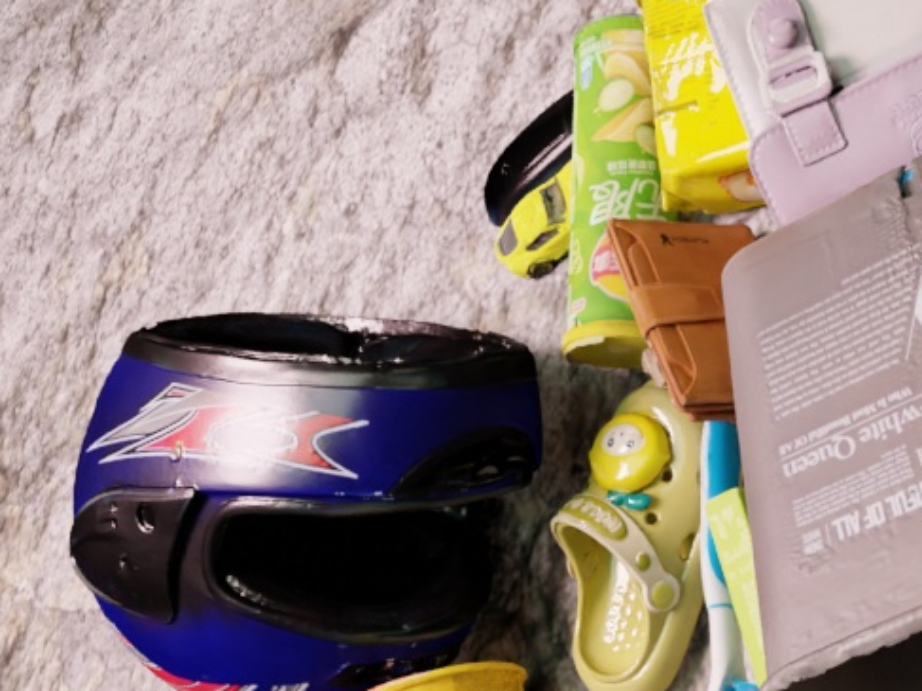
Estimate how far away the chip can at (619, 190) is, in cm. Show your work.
Edges: (623, 14), (610, 368)
Actual size parallel to the image plane ~ 22.0 cm
Apparent size = sqrt((623 - 610)**2 + (368 - 14)**2) = 354 px
Focal length ~ 1740 px
Depth = focal length * actual size / apparent size = 1740 * 22.0 / 354 = 108.1 cm
